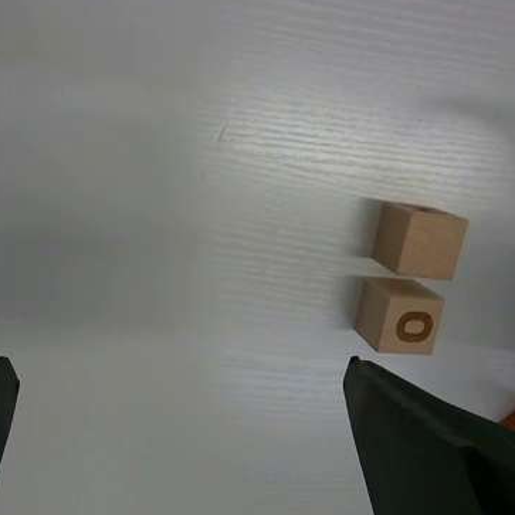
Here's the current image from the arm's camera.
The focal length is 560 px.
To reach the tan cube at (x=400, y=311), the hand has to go right.
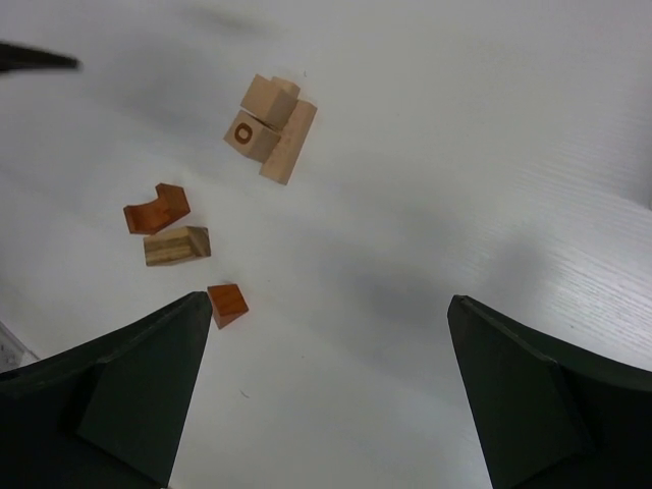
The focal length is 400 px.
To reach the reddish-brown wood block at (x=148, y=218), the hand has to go left.
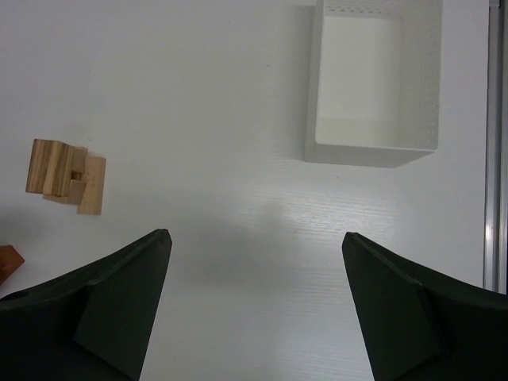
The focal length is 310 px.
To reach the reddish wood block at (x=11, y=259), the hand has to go left.
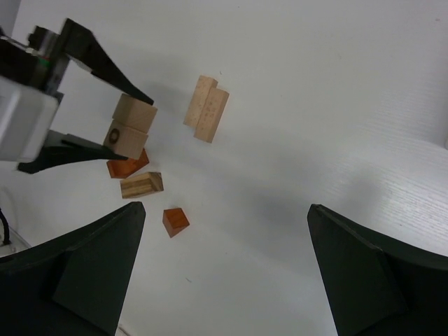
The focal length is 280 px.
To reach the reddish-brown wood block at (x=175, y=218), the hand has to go left.
